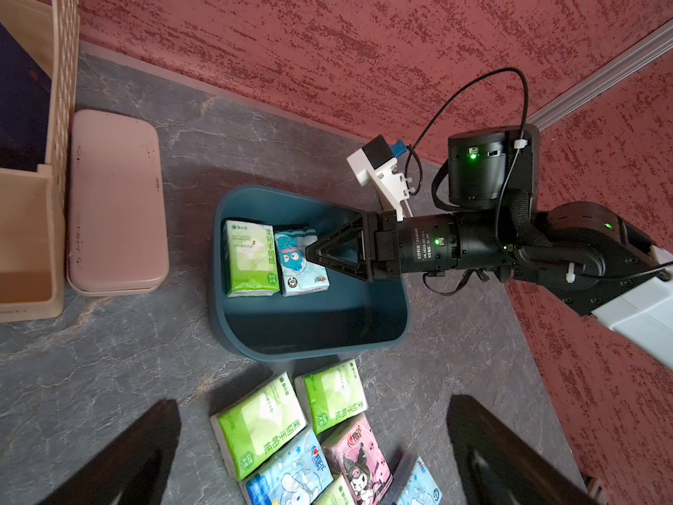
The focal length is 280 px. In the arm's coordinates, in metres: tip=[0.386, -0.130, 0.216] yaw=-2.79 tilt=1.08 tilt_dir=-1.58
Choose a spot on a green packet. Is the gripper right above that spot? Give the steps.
Green packet: pixel (257, 425)
Spot straight below the gripper: (184, 414)
Gap right in the image: about 0.057 m
Gap up in the image: about -0.008 m
Image right, in the arm's axes = (cos(yaw), sin(yaw)) = (cos(-2.79), sin(-2.79)) = (-0.939, -0.344)
Image up, in the arm's axes = (-sin(yaw), cos(yaw)) = (0.344, -0.939)
Move = gap right * image right + gap up * image up = 0.057 * (-0.939, -0.344) + (-0.008) * (0.344, -0.939) = (-0.056, -0.012) m
New position = tip + move = (0.386, -0.130) + (-0.056, -0.012) = (0.330, -0.142) m
Length of the move = sqrt((-0.056)^2 + (-0.012)^2) = 0.057 m
Lined up (within 0.02 m)? 0.057 >= 0.02, so no
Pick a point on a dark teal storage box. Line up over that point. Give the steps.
Dark teal storage box: pixel (352, 318)
Spot straight below the gripper: (184, 414)
Gap right in the image: about 0.192 m
Gap up in the image: about 0.106 m
Image right, in the arm's axes = (cos(yaw), sin(yaw)) = (cos(-2.79), sin(-2.79)) = (-0.939, -0.344)
Image up, in the arm's axes = (-sin(yaw), cos(yaw)) = (0.344, -0.939)
Move = gap right * image right + gap up * image up = 0.192 * (-0.939, -0.344) + 0.106 * (0.344, -0.939) = (-0.144, -0.166) m
New position = tip + move = (0.386, -0.130) + (-0.144, -0.166) = (0.242, -0.296) m
Length of the move = sqrt((-0.144)^2 + (-0.166)^2) = 0.220 m
Lined up already (within 0.02 m)? 0.220 >= 0.02, so no
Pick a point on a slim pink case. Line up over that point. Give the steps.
Slim pink case: pixel (117, 216)
Spot straight below the gripper: (184, 414)
Gap right in the image: about -0.090 m
Gap up in the image: about 0.140 m
Image right, in the arm's axes = (cos(yaw), sin(yaw)) = (cos(-2.79), sin(-2.79)) = (-0.939, -0.344)
Image up, in the arm's axes = (-sin(yaw), cos(yaw)) = (0.344, -0.939)
Move = gap right * image right + gap up * image up = -0.090 * (-0.939, -0.344) + 0.140 * (0.344, -0.939) = (0.133, -0.100) m
New position = tip + move = (0.386, -0.130) + (0.133, -0.100) = (0.519, -0.230) m
Length of the move = sqrt(0.133^2 + (-0.100)^2) = 0.166 m
Lined up already (within 0.02 m)? 0.166 >= 0.02, so no
